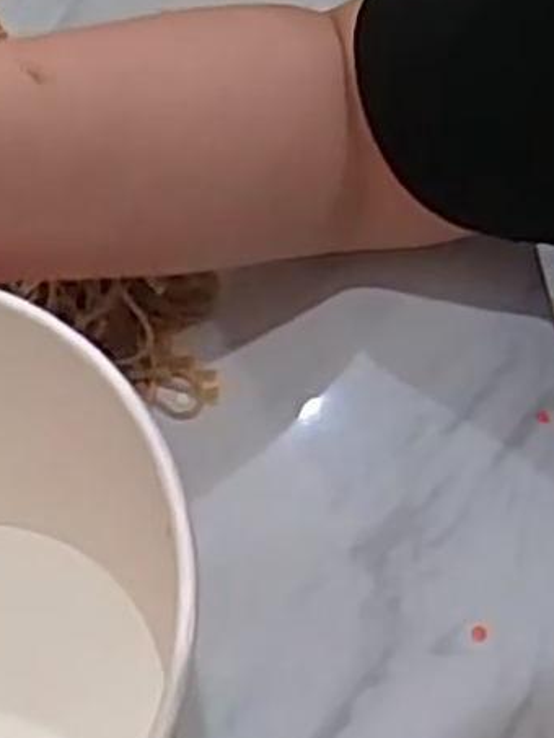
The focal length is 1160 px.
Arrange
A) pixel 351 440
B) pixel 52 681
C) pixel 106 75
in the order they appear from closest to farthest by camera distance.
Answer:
pixel 106 75 → pixel 52 681 → pixel 351 440

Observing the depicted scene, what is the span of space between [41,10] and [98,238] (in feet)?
0.76

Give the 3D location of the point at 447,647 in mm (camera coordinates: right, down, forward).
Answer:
(54, 87, 380)

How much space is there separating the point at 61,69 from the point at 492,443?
201 millimetres

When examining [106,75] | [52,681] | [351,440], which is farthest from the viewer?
[351,440]

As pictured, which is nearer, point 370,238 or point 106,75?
point 106,75

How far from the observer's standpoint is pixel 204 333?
17.06 inches

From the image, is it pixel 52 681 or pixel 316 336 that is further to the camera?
pixel 316 336

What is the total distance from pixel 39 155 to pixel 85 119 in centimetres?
1.6

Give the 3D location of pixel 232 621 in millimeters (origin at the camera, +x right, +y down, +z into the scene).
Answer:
(-14, 79, 382)

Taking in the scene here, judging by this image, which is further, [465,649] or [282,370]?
[282,370]

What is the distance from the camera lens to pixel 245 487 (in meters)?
0.41

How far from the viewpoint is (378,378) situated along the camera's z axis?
425 millimetres

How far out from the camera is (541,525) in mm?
398

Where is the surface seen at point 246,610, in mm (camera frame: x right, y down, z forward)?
(-9, 77, 385)

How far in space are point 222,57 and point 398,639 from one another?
193mm

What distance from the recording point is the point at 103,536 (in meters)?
0.39

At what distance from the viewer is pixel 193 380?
1.389 ft

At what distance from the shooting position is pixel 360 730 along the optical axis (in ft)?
1.21

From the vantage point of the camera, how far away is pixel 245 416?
1.372ft

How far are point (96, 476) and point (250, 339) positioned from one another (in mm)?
79

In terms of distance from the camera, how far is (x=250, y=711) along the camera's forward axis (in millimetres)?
369

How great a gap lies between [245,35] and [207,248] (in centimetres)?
7.0
